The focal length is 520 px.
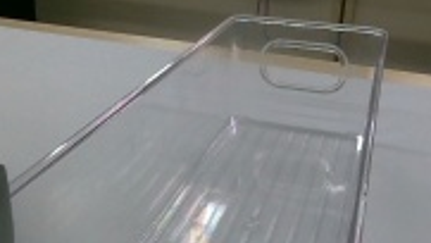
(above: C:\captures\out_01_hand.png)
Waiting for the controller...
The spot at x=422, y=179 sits 0.300 meters from the camera.
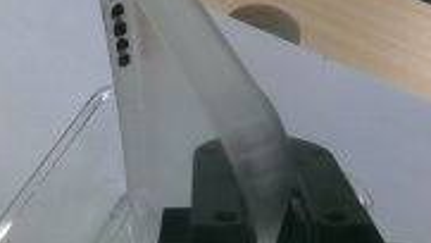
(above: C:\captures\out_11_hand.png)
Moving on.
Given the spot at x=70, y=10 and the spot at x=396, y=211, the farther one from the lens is the spot at x=70, y=10.
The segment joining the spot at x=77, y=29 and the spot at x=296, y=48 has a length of 0.124 meters.
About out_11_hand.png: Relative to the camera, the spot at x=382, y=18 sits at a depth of 0.347 meters.
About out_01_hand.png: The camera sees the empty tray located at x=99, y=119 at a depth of 0.190 meters.
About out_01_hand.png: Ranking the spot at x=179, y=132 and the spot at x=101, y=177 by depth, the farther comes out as the spot at x=179, y=132.
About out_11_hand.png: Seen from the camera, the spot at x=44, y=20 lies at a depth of 0.297 meters.
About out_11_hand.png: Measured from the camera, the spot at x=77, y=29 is 0.294 meters away.
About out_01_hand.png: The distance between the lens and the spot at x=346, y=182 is 0.293 meters.
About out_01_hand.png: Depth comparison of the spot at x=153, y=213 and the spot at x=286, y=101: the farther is the spot at x=286, y=101.
